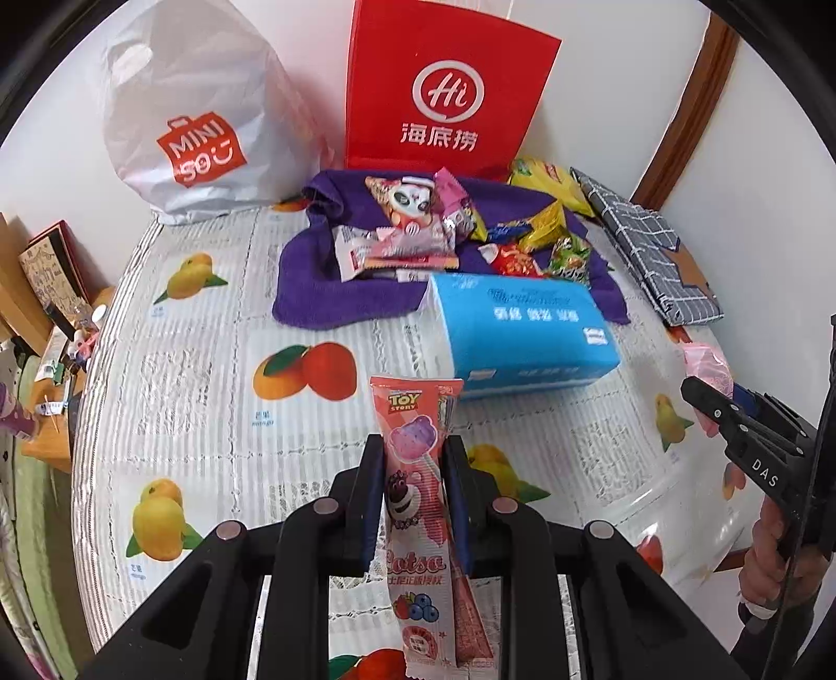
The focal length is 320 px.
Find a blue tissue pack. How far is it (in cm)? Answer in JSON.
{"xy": [517, 329], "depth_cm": 22.1}
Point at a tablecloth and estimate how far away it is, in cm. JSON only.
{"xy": [198, 366], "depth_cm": 22.8}
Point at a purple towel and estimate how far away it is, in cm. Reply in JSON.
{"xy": [313, 282], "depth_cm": 24.2}
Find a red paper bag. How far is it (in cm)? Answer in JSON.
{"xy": [444, 94], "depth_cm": 27.4}
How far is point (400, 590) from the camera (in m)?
0.085
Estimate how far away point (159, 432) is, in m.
0.195
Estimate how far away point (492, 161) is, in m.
0.361
